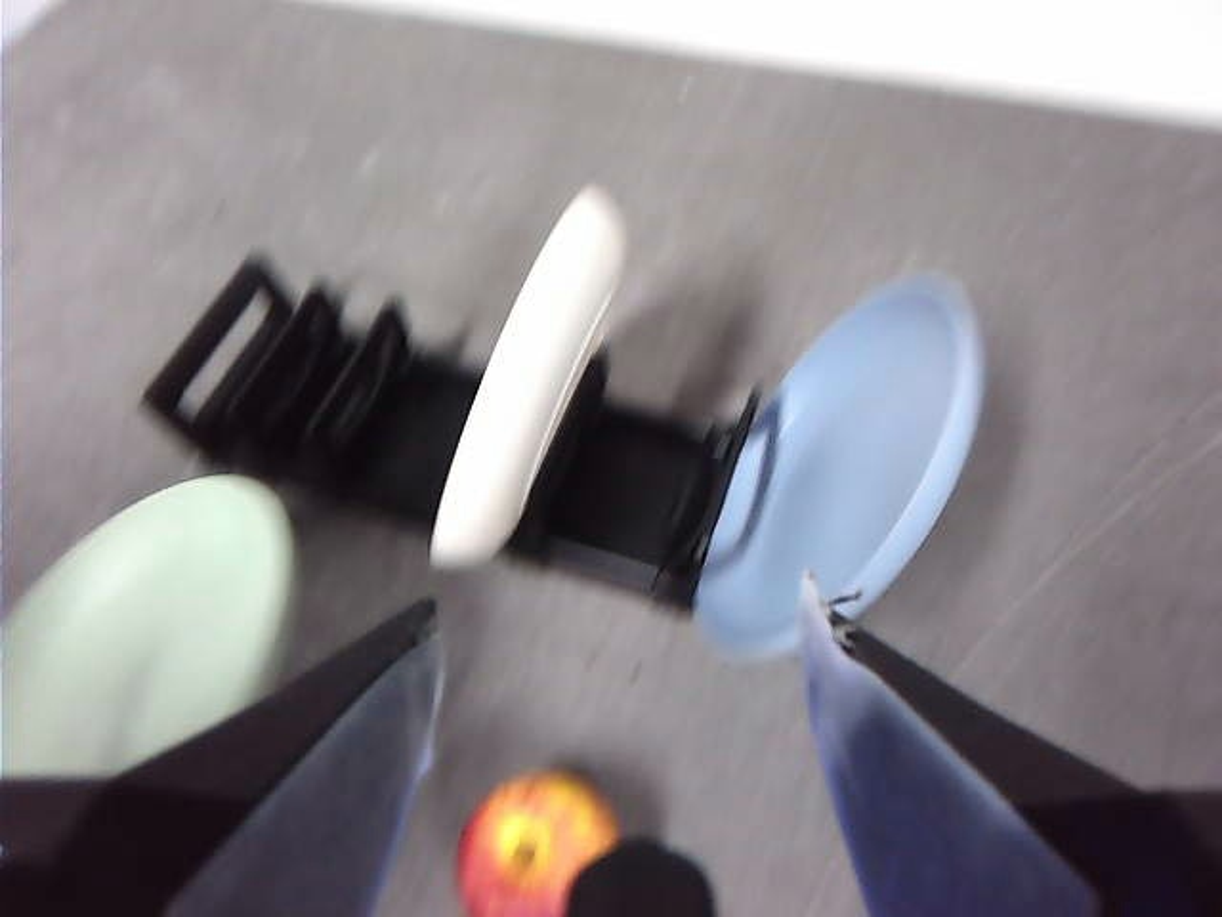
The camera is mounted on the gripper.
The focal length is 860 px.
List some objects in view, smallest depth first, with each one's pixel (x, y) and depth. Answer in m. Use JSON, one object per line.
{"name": "white plate", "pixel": [545, 346], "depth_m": 0.340}
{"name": "red and yellow apple", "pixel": [520, 854], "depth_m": 0.366}
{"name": "blue plate", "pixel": [860, 449], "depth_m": 0.416}
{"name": "green plate", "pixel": [165, 621], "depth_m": 0.423}

